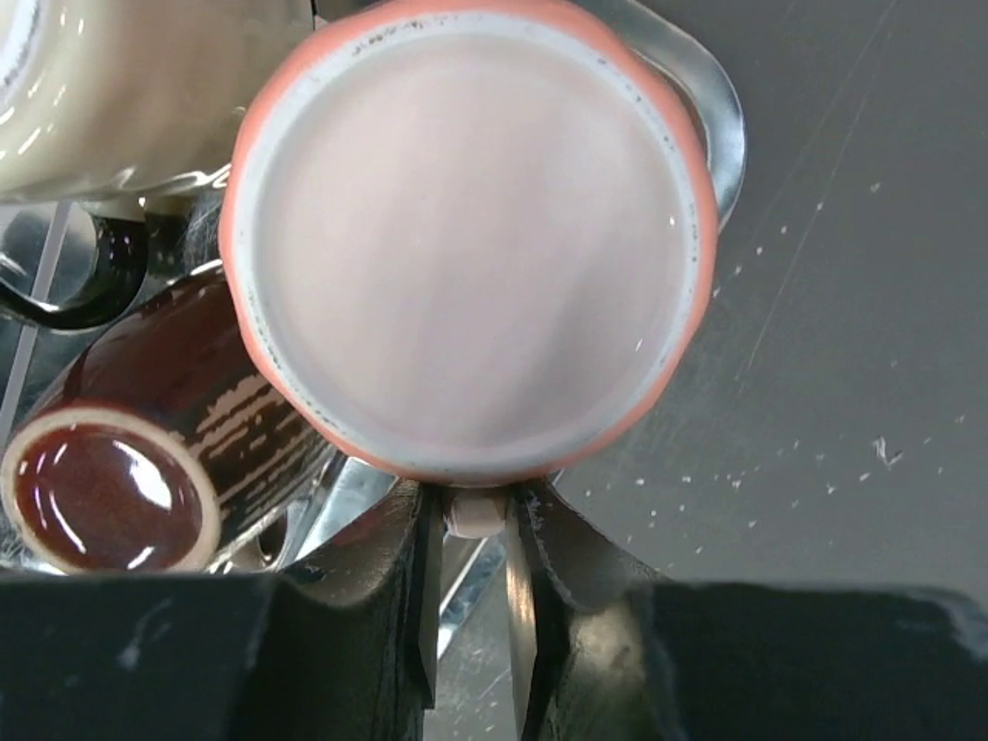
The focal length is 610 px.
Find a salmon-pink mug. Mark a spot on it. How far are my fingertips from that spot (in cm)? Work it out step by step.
Where the fingertips would meet: pixel (478, 458), depth ≈ 14.9 cm
Salmon-pink mug: pixel (468, 230), depth ≈ 8.7 cm
Ahead = object depth - fingertip depth = 8.7 - 14.9 = -6.2 cm
Right of the fingertips ≈ 0.0 cm
Down from the fingertips ≈ -4.1 cm
Total distance = √(ahead² + right² + down²) = √((-6.2)² + 0.0² + (-4.1)²) = 7.4 cm
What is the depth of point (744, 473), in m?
0.206
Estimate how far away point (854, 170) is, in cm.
17.2
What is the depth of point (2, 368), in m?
0.199
